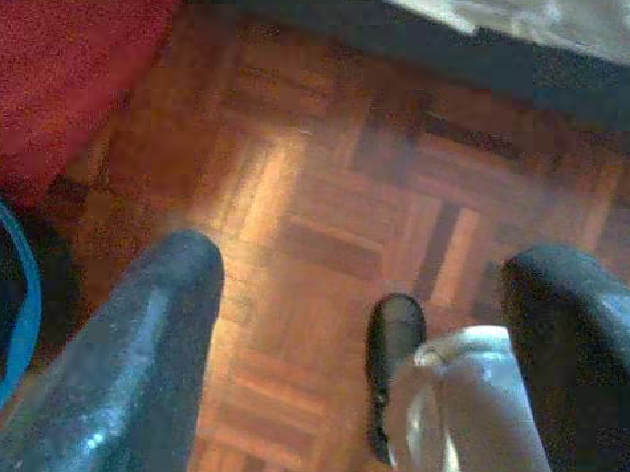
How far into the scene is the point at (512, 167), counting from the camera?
658 millimeters
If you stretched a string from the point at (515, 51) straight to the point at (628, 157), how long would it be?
259 millimeters
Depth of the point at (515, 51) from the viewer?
501 millimeters
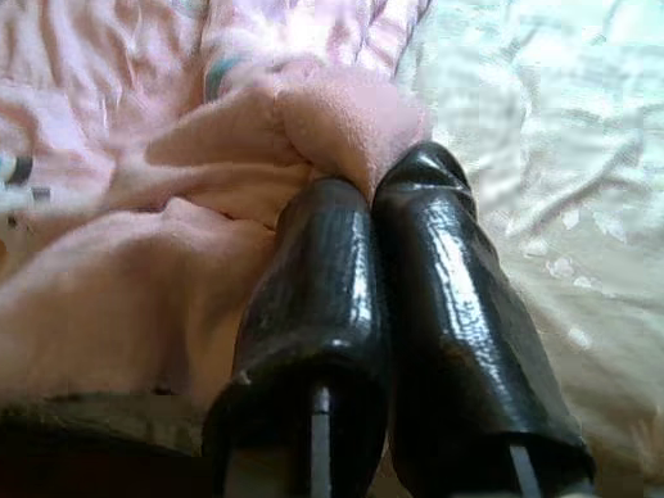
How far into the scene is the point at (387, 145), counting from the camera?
84 millimeters
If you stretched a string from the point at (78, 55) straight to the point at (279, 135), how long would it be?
558 millimeters
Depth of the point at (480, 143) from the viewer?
560 millimeters
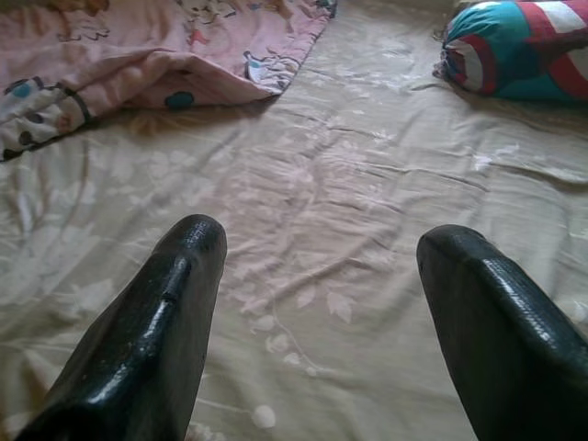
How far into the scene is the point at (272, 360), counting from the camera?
386 millimeters
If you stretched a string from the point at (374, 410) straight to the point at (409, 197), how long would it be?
340 millimeters
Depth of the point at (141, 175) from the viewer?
551 millimeters
